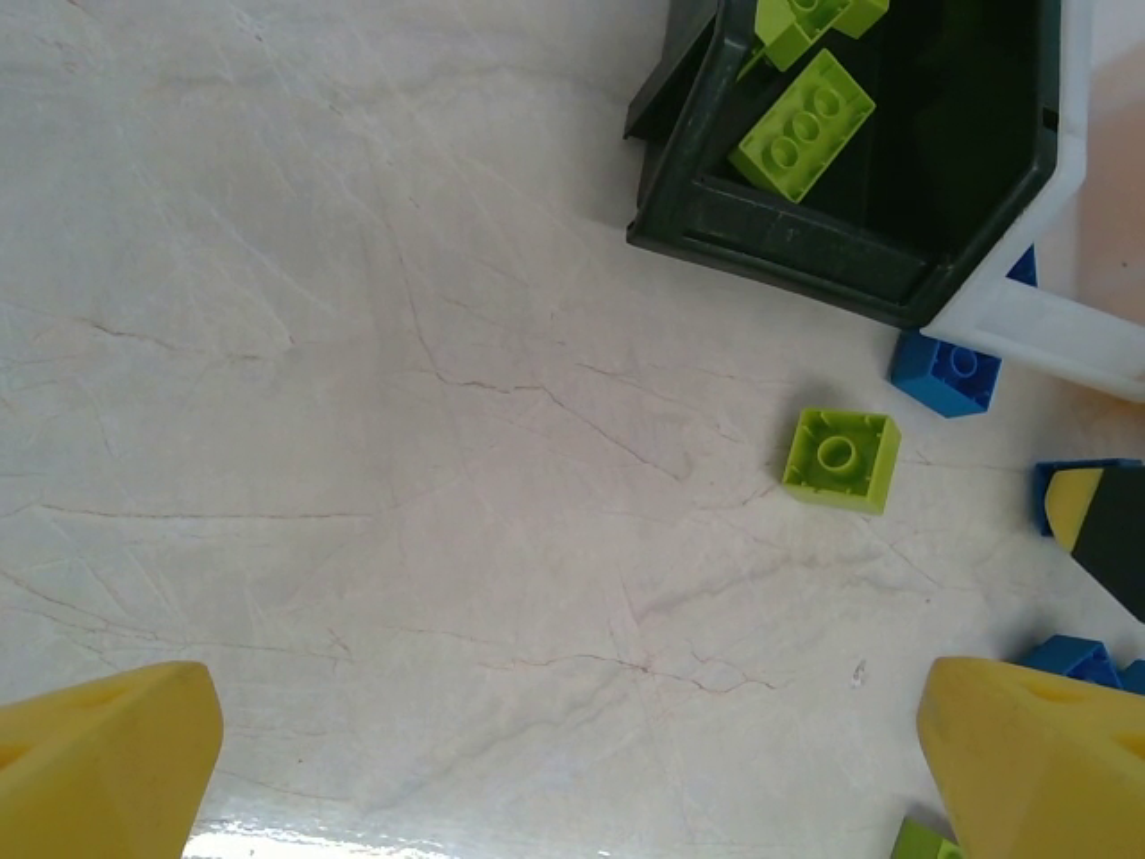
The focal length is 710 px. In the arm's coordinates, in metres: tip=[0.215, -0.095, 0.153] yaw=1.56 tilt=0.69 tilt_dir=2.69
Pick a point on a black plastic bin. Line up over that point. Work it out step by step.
Black plastic bin: at (956, 151)
Spot straight below the gripper: (418, 610)
Offset right in the image ≈ 0.178 m
Offset up in the image ≈ 0.159 m
Image right, in the arm's axes = (cos(yaw), sin(yaw)) = (cos(1.56), sin(1.56)) = (0.011, 1.000)
Image up, in the arm's axes = (-sin(yaw), cos(yaw)) = (-1.000, 0.011)
Move = offset right · image right + offset up · image up = 0.178 · (0.011, 1.000) + 0.159 · (-1.000, 0.011) = (-0.157, 0.180) m
Target = tip + move = (0.215, -0.095) + (-0.157, 0.180) = (0.058, 0.085) m
Length of the move = √((-0.157)² + 0.180²) = 0.239 m
Lined up to begin with (within 0.02 m)? 0.239 ≥ 0.02, so no
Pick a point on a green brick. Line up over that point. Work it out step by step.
Green brick: at (845, 451)
Spot straight below the gripper: (418, 610)
Offset right in the image ≈ 0.145 m
Offset up in the image ≈ 0.053 m
Image right, in the arm's axes = (cos(yaw), sin(yaw)) = (cos(1.56), sin(1.56)) = (0.011, 1.000)
Image up, in the arm's axes = (-sin(yaw), cos(yaw)) = (-1.000, 0.011)
Move = offset right · image right + offset up · image up = 0.145 · (0.011, 1.000) + 0.053 · (-1.000, 0.011) = (-0.051, 0.146) m
Target = tip + move = (0.215, -0.095) + (-0.051, 0.146) = (0.164, 0.051) m
Length of the move = √((-0.051)² + 0.146²) = 0.155 m
Lined up to begin with (within 0.02 m)? 0.155 ≥ 0.02, so no
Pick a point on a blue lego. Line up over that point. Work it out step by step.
Blue lego: at (952, 380)
Spot straight below the gripper: (418, 610)
Offset right in the image ≈ 0.201 m
Offset up in the image ≈ 0.083 m
Image right, in the arm's axes = (cos(yaw), sin(yaw)) = (cos(1.56), sin(1.56)) = (0.011, 1.000)
Image up, in the arm's axes = (-sin(yaw), cos(yaw)) = (-1.000, 0.011)
Move = offset right · image right + offset up · image up = 0.201 · (0.011, 1.000) + 0.083 · (-1.000, 0.011) = (-0.081, 0.202) m
Target = tip + move = (0.215, -0.095) + (-0.081, 0.202) = (0.134, 0.107) m
Length of the move = √((-0.081)² + 0.202²) = 0.218 m
Lined up to begin with (within 0.02 m)? 0.218 ≥ 0.02, so no
